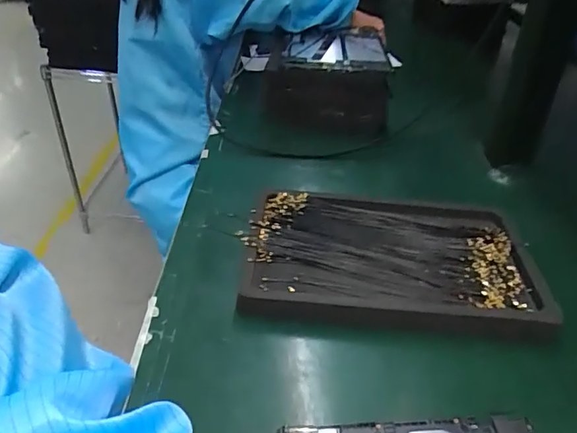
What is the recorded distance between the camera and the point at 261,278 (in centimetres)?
39.7

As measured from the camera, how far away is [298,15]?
771 mm

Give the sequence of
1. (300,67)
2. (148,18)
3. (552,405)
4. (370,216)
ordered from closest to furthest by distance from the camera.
(552,405) → (370,216) → (300,67) → (148,18)

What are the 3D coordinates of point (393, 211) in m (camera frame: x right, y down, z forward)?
(0.104, -0.005, 0.479)

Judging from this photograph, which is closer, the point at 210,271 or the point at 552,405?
the point at 552,405

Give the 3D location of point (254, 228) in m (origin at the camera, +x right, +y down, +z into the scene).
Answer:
(-0.031, 0.010, 0.437)

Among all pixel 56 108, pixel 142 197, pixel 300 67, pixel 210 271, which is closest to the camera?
pixel 210 271

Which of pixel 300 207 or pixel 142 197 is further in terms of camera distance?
pixel 142 197

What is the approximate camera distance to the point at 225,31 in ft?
2.420

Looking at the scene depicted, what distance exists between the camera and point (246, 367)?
0.340 m

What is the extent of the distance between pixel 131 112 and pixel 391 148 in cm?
50.0

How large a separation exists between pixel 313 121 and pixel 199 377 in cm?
40.2

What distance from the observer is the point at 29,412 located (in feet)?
0.613

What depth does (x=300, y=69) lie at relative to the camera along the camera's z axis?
25.26 inches

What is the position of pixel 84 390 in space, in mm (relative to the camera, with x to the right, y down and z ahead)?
(-89, 76, 211)

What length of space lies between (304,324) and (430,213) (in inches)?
7.68

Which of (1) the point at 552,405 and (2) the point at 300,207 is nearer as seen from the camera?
(1) the point at 552,405

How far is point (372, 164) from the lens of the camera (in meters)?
0.601

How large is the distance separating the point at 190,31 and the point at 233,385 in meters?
0.622

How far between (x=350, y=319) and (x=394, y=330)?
34 millimetres

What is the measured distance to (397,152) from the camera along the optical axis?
61.2 cm

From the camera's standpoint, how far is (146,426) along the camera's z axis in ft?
0.716

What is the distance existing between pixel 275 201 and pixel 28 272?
25.2 centimetres
